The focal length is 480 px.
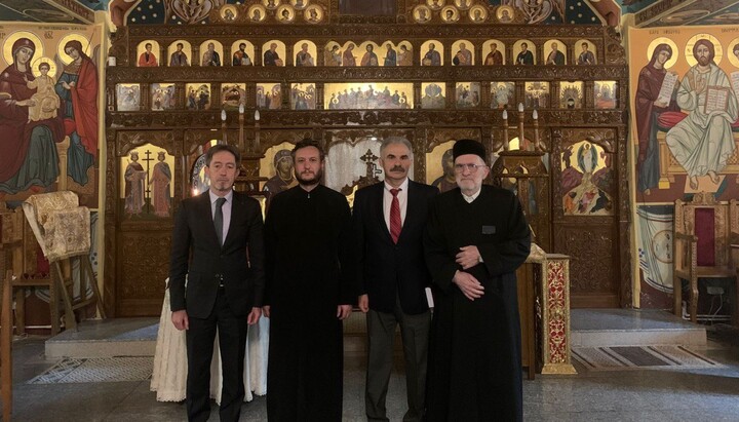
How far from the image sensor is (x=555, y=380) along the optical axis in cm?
494

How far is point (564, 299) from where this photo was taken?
202 inches

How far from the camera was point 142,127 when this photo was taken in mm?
7656

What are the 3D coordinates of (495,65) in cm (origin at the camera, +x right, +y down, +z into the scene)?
(206, -239, 790)

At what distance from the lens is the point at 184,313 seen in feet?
11.3

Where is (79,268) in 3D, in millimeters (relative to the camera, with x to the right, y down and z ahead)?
(-4444, 881, 7391)

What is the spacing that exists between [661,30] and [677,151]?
78.0 inches

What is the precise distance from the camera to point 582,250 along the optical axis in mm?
7848

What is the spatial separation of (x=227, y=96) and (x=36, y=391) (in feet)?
15.9

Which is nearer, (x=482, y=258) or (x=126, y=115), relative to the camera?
(x=482, y=258)

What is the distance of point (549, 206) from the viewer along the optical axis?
7855mm

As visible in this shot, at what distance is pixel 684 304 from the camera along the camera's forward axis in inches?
298

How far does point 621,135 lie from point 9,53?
9632 mm

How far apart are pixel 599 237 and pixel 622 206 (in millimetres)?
606

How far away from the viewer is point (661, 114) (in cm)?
778

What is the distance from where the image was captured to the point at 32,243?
7164 millimetres

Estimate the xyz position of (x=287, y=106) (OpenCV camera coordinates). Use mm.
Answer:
(-1318, -1691, 7789)

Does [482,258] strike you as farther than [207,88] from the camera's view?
No

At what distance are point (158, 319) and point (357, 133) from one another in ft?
13.8

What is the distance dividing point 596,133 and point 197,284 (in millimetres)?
6912

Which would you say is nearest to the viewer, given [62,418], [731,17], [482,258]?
[482,258]

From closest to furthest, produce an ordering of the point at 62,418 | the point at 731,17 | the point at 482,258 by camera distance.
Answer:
1. the point at 482,258
2. the point at 62,418
3. the point at 731,17
